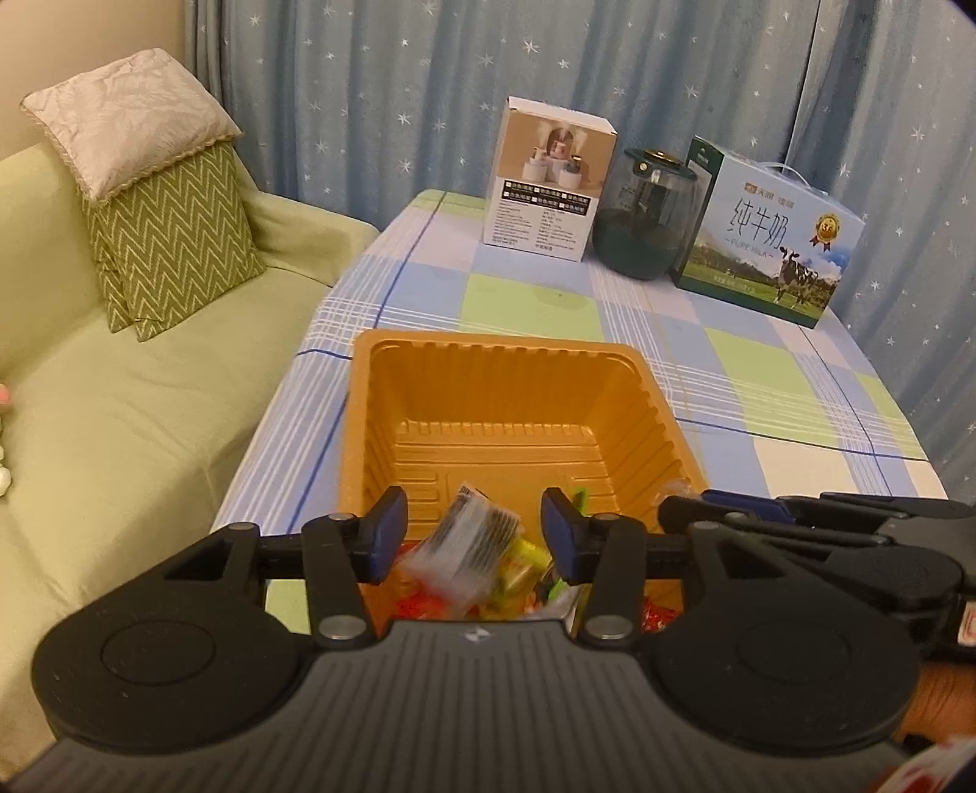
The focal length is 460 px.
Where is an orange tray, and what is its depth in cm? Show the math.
Position in the image: (516, 416)
Endpoints: (521, 520), (530, 338)
Span in pixels = √((530 - 521)² + (520 - 338)²) = 182 px
Real span ≈ 12.7 cm
Depth = focal length · real span / span in pixels = 460 · 12.7 / 182 = 32.1 cm
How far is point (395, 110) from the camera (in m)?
0.858
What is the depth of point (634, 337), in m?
0.468
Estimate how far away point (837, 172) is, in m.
0.550
